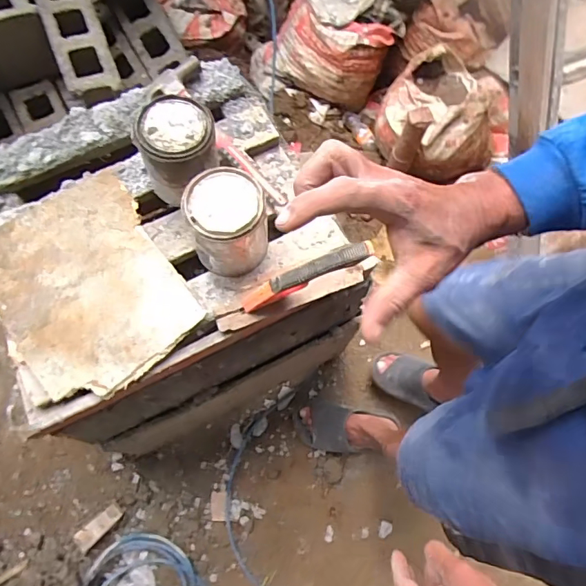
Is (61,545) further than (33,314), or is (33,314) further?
(61,545)

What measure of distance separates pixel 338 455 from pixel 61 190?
0.880 metres

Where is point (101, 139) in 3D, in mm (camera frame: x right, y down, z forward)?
(-316, -253, 769)

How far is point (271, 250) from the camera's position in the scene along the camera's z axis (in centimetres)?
71.6

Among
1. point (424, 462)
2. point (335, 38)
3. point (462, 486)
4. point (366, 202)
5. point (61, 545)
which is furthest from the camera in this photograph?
point (335, 38)

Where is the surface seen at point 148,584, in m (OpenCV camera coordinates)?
(-0.350, 0.708, 1.157)

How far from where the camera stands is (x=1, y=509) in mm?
1138

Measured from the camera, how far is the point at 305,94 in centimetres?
144.4

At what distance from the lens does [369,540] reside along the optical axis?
1.168 metres

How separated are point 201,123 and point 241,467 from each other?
89.6 cm

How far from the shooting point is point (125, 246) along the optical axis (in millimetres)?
690

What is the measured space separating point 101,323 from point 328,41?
1106mm

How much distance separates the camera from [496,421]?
0.439m

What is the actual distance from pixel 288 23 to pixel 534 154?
1280mm

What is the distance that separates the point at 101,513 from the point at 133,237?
0.803 meters

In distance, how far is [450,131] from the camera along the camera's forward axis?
124.4 centimetres

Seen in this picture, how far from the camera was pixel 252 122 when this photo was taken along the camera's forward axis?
788 mm

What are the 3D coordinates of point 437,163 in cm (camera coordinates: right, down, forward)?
(40.1, -36.0, 130.3)

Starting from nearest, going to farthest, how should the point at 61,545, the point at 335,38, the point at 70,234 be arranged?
the point at 70,234 → the point at 61,545 → the point at 335,38

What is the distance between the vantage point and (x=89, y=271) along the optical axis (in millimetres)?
678

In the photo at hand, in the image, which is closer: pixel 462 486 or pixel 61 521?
pixel 462 486

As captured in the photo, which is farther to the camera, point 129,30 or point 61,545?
point 129,30

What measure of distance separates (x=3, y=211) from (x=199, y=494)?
81.8cm
